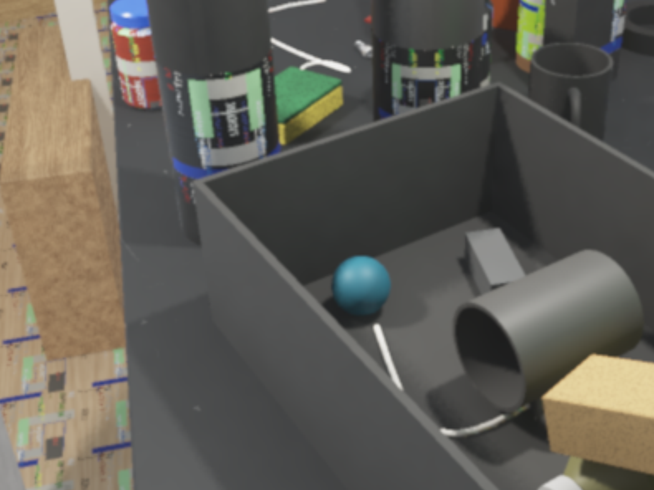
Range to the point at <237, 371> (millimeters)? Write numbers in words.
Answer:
Six hundred ninety-one millimetres
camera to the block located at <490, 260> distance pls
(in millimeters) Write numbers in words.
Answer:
Seven hundred thirty-two millimetres
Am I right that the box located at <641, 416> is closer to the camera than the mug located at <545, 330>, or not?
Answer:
Yes
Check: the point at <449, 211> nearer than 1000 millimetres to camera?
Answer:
Yes
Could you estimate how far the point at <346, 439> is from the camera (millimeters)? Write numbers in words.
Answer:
Five hundred seventy-three millimetres
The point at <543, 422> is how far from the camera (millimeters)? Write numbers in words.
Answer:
Six hundred five millimetres
